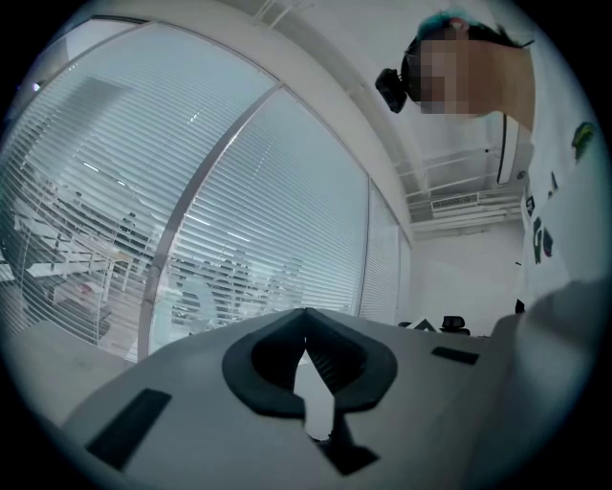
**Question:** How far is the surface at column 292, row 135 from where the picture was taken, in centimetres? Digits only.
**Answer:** 71.9

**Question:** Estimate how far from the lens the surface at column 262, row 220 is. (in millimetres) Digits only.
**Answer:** 571

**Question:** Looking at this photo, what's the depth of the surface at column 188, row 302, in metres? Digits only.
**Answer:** 0.356

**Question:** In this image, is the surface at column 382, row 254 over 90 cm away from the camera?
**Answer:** Yes

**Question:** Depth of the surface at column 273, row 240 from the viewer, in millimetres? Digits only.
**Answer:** 599

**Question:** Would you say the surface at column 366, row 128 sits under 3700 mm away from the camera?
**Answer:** Yes

